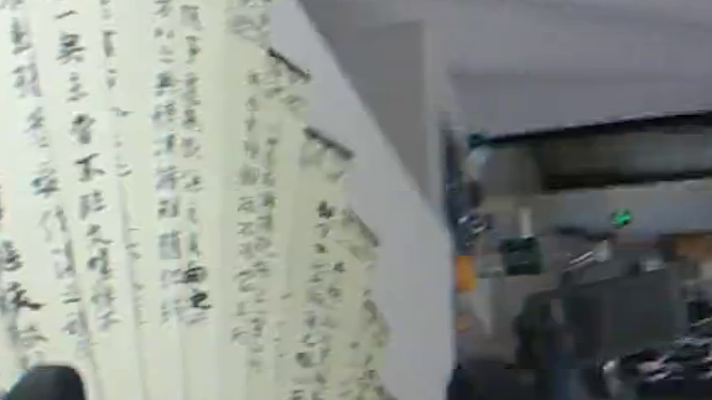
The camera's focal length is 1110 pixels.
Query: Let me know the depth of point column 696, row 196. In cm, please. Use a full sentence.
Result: The depth of point column 696, row 196 is 504.5 cm.
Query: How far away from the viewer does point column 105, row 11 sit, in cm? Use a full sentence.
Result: The distance from the camera to point column 105, row 11 is 31.3 cm.
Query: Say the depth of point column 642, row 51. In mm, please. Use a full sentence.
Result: Along the camera's viewing axis, point column 642, row 51 is 2243 mm out.
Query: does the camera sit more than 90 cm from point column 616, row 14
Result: yep
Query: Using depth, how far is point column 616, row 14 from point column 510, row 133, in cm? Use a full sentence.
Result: Point column 616, row 14 and point column 510, row 133 are 49.9 cm apart.
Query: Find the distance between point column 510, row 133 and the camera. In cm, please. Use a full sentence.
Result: Relative to the camera, point column 510, row 133 sits at a depth of 254.9 cm.
